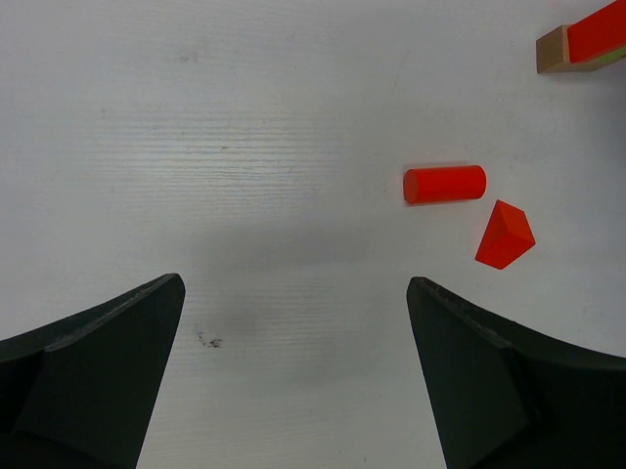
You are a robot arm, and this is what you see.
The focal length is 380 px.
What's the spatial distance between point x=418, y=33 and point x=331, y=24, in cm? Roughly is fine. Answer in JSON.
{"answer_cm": 6}

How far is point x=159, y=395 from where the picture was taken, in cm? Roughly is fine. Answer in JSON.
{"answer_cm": 25}

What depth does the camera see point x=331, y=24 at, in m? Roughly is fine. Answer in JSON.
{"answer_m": 0.25}

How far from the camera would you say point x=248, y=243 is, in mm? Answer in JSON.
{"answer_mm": 255}

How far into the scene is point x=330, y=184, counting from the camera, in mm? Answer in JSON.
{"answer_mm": 261}

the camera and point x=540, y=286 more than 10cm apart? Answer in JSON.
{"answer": true}

